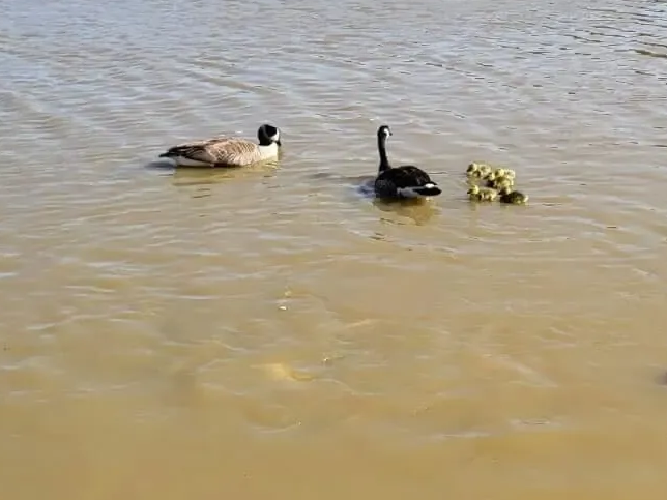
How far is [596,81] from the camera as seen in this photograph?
11732mm

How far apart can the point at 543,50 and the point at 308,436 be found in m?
8.59

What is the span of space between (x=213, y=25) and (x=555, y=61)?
4.18 m

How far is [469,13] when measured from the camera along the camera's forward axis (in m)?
15.2

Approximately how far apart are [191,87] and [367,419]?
6663mm

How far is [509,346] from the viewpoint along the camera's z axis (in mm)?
6200

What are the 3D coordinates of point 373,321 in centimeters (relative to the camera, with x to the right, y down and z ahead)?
(21, 38, 654)

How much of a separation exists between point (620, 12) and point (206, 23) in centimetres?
513

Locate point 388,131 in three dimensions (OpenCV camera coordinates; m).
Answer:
(0.43, -0.91, 9.52)

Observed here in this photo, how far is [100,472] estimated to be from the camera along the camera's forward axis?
515cm

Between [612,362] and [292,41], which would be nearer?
[612,362]

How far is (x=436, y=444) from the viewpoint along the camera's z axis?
5.28 m

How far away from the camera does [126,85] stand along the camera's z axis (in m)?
11.7

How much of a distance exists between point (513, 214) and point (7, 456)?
12.9 feet

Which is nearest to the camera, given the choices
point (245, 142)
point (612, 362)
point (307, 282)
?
point (612, 362)

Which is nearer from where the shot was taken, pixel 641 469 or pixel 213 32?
pixel 641 469

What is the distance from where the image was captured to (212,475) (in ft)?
16.7

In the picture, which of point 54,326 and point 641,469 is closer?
point 641,469

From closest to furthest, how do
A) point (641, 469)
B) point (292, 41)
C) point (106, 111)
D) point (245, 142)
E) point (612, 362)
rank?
point (641, 469), point (612, 362), point (245, 142), point (106, 111), point (292, 41)

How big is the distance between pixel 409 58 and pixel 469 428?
777 centimetres

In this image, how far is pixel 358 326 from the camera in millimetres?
6475

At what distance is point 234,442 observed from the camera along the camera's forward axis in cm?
535

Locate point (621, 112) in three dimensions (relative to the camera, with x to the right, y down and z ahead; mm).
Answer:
(2508, -1199, 10593)
